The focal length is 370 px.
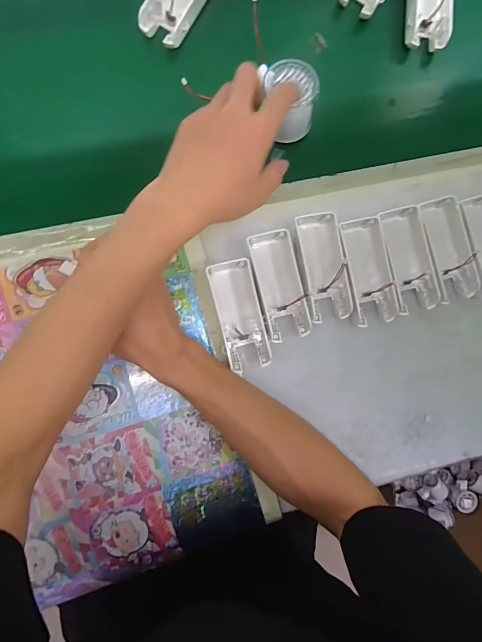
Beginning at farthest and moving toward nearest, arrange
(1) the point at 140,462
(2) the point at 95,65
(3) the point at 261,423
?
(2) the point at 95,65 → (1) the point at 140,462 → (3) the point at 261,423

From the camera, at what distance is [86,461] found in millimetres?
365

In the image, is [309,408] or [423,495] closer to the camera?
[309,408]

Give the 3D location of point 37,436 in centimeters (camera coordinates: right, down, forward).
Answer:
(-14.0, 8.0, 25.3)

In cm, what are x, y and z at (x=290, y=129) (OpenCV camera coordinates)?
(5.3, -20.6, 39.5)

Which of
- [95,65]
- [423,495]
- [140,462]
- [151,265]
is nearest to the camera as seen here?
[151,265]

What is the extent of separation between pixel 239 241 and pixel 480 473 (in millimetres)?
958

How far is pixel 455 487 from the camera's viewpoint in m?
0.954

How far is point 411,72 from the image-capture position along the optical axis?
0.451 meters

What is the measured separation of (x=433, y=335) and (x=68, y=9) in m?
0.542

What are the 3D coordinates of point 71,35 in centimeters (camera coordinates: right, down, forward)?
(-18.9, -31.8, 41.0)

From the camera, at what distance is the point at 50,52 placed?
1.344ft

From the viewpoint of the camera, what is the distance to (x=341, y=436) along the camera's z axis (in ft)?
1.291

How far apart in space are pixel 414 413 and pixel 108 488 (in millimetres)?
330

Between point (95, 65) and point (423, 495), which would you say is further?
point (423, 495)

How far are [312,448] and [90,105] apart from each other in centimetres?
45.2

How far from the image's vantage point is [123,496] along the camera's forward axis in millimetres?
368

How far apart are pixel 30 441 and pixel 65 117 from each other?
37.5 cm

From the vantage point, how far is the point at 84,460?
0.364 m

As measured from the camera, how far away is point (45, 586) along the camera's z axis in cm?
36.5

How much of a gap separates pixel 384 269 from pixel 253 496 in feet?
0.900

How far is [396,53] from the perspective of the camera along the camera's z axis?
1.460 ft

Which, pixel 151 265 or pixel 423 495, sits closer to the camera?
pixel 151 265
